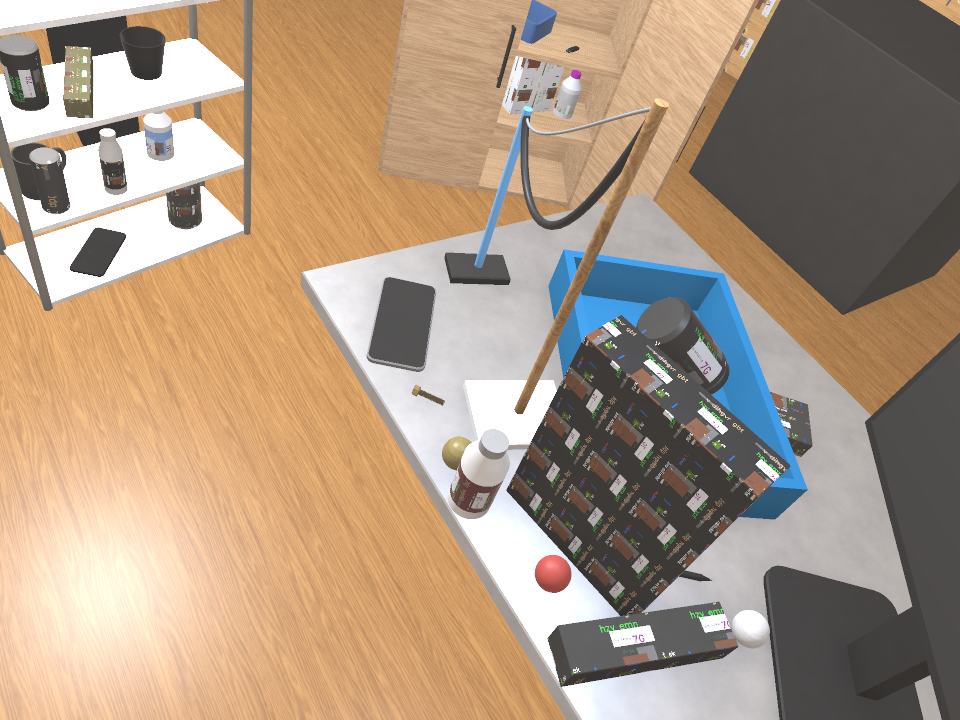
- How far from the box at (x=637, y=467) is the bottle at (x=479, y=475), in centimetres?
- About 17.3 centimeters, straight-line.
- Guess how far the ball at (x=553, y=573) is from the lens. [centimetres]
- It's roughly 78.4 centimeters from the lens.
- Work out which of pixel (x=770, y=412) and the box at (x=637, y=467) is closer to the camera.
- The box at (x=637, y=467) sits closer.
